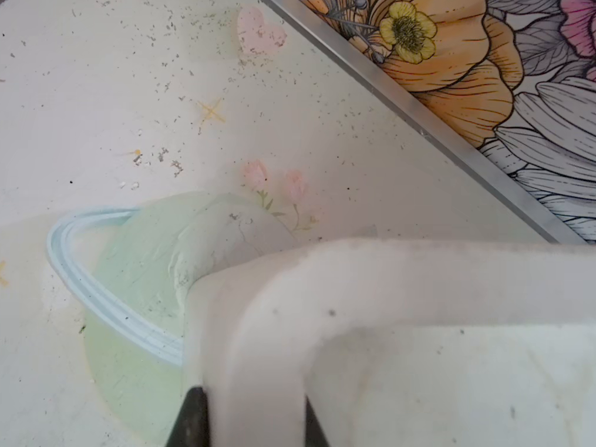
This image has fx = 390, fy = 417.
Comparing the spot at column 185, row 256 and the spot at column 500, row 218, the more distant object is the spot at column 500, row 218.
Out of the spot at column 342, row 204 and the spot at column 440, row 299, closest to the camera is the spot at column 440, row 299.
The direct distance between the spot at column 277, row 380 and the spot at column 500, row 218 works out to 16 inches.
As for the spot at column 277, row 380 and the spot at column 181, row 294, the farther away is the spot at column 181, row 294.
The range from the camera to the spot at column 73, row 317 is 12 inches.
